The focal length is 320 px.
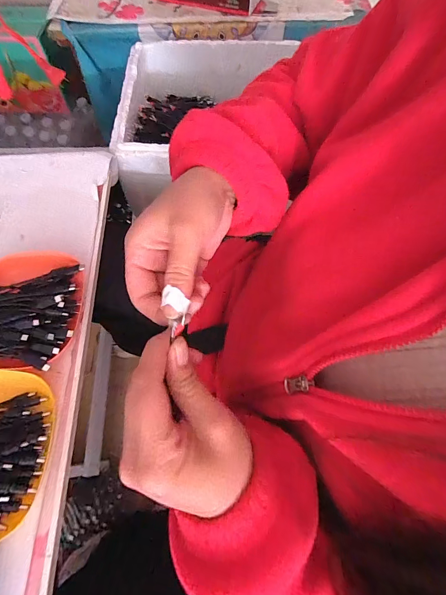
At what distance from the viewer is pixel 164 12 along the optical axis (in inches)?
22.42

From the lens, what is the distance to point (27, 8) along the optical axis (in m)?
0.659

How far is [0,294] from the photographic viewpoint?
373mm

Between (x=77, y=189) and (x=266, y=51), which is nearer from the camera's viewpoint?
(x=77, y=189)

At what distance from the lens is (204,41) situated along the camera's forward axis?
1.922ft

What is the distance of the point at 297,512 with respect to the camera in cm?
23.4

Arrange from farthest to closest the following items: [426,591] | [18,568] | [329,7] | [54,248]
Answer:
[329,7], [54,248], [18,568], [426,591]

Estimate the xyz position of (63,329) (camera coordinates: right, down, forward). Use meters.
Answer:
(-0.182, 0.025, 0.359)

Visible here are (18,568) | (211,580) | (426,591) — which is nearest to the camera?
(426,591)

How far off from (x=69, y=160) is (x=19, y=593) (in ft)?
1.614

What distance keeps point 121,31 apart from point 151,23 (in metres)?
0.068

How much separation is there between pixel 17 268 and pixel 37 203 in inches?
4.73

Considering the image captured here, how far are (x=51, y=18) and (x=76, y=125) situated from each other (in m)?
0.330

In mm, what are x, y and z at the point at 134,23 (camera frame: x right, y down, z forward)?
(-197, -599, 555)

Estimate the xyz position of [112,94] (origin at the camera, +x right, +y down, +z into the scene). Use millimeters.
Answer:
(-287, -523, 689)

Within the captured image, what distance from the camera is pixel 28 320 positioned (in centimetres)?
35.6

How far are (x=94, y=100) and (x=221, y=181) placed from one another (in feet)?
2.282

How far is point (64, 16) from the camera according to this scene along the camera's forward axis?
537 millimetres

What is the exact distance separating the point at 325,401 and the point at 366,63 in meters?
0.235

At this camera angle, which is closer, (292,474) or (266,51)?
(292,474)

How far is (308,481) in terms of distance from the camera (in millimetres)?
247

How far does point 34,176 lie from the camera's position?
1.489 feet

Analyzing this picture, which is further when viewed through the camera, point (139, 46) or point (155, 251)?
point (139, 46)
